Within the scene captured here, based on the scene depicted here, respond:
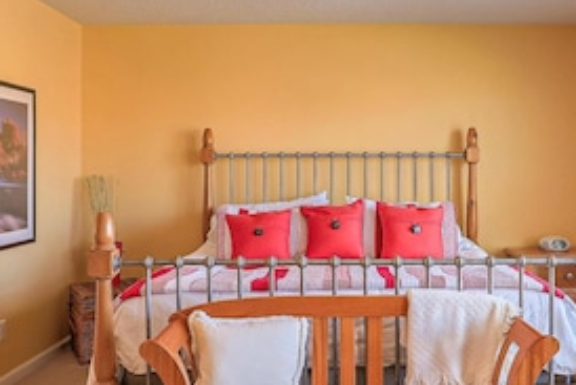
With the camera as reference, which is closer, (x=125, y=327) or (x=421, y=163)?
(x=125, y=327)

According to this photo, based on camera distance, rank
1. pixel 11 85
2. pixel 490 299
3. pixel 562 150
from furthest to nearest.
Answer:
pixel 562 150 → pixel 11 85 → pixel 490 299

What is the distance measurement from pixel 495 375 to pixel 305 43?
10.7 feet

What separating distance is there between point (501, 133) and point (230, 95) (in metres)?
2.20

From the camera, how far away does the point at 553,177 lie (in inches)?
187

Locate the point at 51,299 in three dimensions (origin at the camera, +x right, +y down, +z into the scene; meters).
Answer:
(-1.67, 0.76, 4.55)

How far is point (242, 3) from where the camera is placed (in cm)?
425

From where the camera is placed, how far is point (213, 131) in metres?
4.91

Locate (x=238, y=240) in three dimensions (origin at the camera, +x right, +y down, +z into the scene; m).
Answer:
(-0.30, 0.30, 3.94)

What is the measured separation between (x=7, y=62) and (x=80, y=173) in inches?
49.2

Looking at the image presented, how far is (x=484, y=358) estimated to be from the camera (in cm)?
230

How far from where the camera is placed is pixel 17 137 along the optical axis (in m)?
4.06

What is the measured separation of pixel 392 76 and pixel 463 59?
59cm

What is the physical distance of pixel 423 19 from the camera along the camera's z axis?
15.1 feet

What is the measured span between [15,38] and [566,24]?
13.2ft

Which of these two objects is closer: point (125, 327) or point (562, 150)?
point (125, 327)

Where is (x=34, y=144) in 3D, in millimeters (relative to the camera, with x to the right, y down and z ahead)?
(-1696, -335, 4294)

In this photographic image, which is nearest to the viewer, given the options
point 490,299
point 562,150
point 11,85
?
point 490,299

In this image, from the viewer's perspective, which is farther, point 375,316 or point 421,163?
point 421,163

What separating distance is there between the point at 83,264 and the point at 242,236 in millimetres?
1737

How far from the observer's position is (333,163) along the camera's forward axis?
15.9ft

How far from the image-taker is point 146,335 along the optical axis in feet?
8.78

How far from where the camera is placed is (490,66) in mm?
4743
